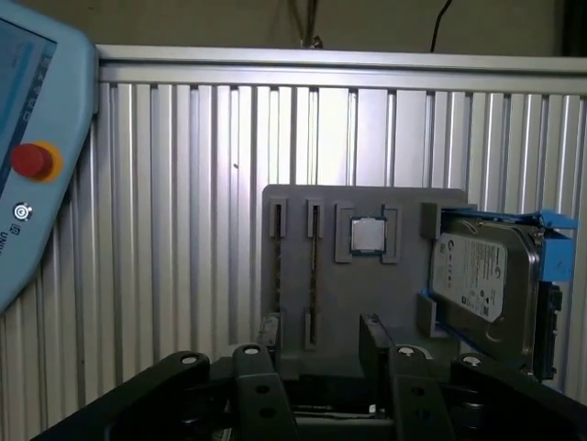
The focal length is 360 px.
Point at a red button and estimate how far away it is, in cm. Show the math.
Pixel: (31, 161)
Edge pixels: (32, 143), (32, 177)
Span in pixels = 177 - 143 = 34 px
Real span ≈ 2.9 cm
Depth = focal length · real span / span in pixels = 360 · 2.9 / 34 = 30.7 cm
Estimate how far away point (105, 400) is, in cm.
8.5
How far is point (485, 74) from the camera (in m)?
0.363
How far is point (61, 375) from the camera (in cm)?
37.7
